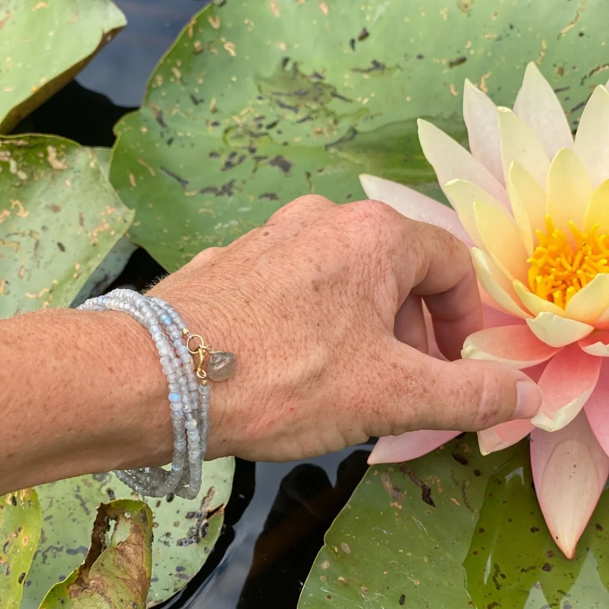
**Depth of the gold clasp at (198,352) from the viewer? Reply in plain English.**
The gold clasp at (198,352) lies at roughly 29.5 centimeters from the camera.

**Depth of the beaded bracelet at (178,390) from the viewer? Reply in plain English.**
The beaded bracelet at (178,390) lies at roughly 28.8 centimeters from the camera.

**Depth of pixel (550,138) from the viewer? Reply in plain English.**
Pixel (550,138) lies at roughly 37.9 centimeters from the camera.

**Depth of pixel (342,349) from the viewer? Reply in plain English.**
Pixel (342,349) lies at roughly 31.9 centimeters from the camera.

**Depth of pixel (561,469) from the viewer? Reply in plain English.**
Pixel (561,469) lies at roughly 35.8 centimeters from the camera.

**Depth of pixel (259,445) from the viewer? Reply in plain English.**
Pixel (259,445) lies at roughly 31.5 centimeters from the camera.

